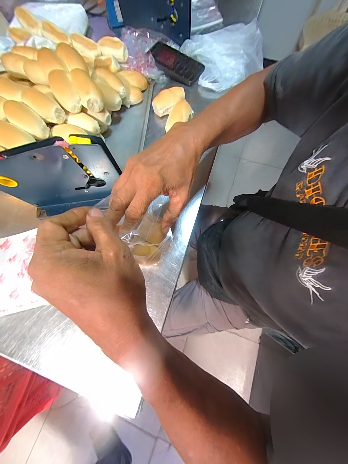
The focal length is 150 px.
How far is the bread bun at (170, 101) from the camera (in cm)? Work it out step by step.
Edge pixels: (154, 113), (182, 87)
Physical span: about 9.6 cm
Span in pixels = sqrt((182 - 154)^2 + (113 - 87)^2) = 38 px
Depth = focal length * physical span / span in pixels = 150 * 9.6 / 38 = 37.9 cm
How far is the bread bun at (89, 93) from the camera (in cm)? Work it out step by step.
Edge pixels: (78, 68), (98, 112)
Physical span: about 10.2 cm
Span in pixels = sqrt((98 - 78)^2 + (112 - 68)^2) = 48 px
Depth = focal length * physical span / span in pixels = 150 * 10.2 / 48 = 31.9 cm
